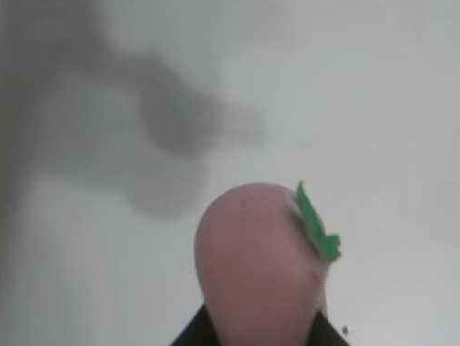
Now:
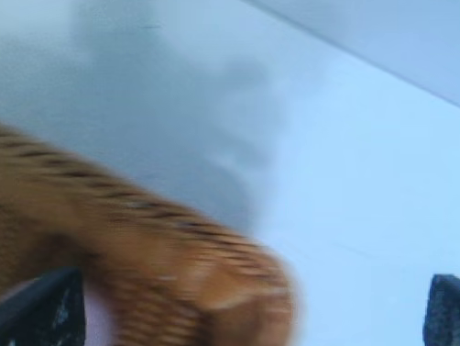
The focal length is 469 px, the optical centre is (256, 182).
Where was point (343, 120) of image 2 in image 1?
out of view
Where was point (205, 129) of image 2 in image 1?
out of view
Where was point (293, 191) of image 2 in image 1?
out of view
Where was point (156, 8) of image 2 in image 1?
out of view
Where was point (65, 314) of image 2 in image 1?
on the gripper
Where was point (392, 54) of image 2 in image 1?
out of view
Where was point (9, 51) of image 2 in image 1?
out of view
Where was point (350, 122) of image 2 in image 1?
out of view
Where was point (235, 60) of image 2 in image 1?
out of view
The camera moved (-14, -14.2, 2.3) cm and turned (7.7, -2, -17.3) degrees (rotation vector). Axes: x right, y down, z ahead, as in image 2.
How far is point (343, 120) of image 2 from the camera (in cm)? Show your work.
Match in image 1: out of view, so can't triangulate
Depth ≈ 30.1 cm
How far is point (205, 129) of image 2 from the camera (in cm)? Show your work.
Match in image 1: out of view, so can't triangulate
Depth ≈ 29.7 cm
